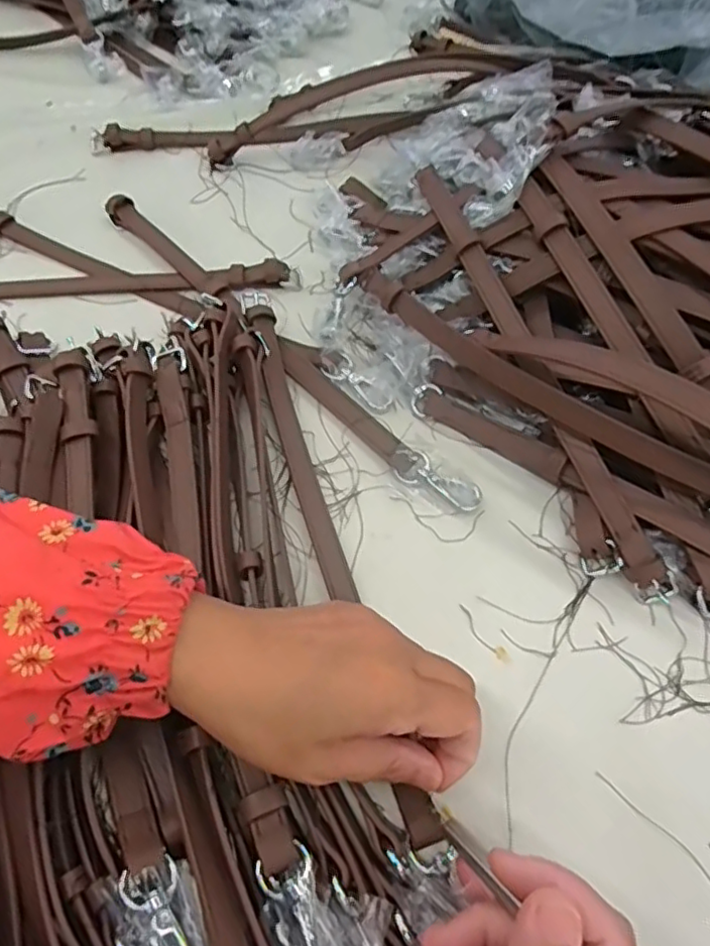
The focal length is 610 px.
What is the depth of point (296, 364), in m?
0.42
